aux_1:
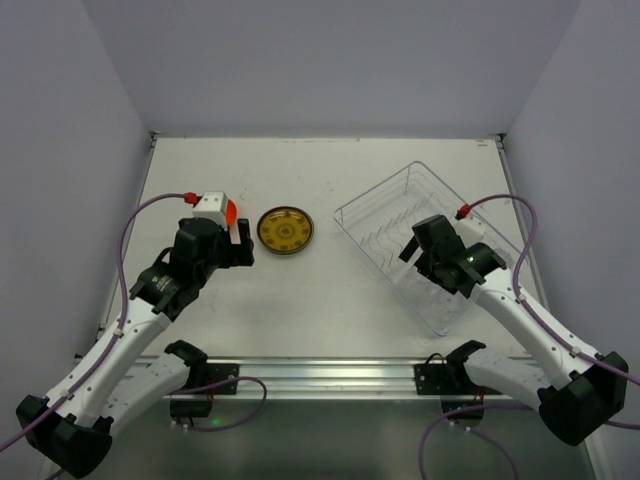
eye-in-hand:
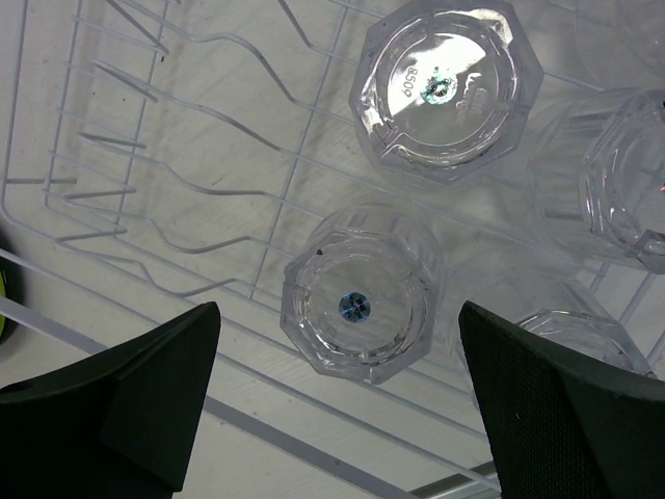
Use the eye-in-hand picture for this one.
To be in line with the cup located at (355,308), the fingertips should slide 0.7 centimetres right.
